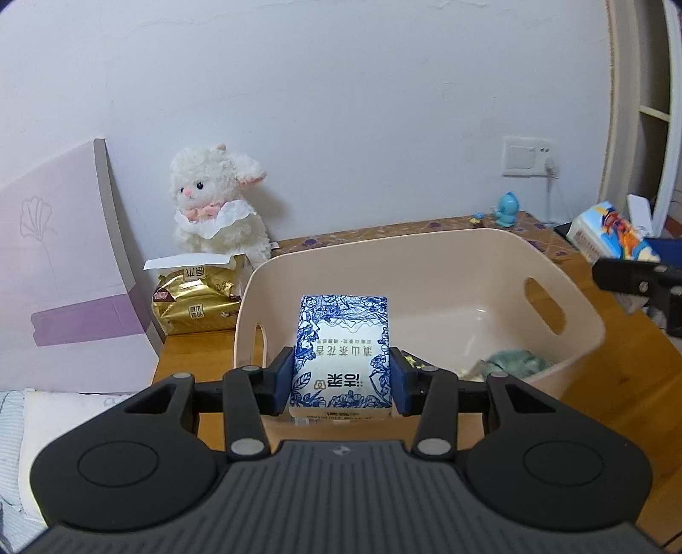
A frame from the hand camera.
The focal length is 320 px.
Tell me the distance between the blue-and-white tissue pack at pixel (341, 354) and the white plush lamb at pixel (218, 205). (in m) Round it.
0.38 meters
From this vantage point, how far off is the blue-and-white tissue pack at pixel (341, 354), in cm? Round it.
14 centimeters
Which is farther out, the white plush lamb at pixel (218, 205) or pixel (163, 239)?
Pixel (163, 239)
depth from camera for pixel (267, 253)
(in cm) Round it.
52 centimeters
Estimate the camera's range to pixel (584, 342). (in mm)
215 millimeters
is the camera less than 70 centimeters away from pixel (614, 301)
Yes
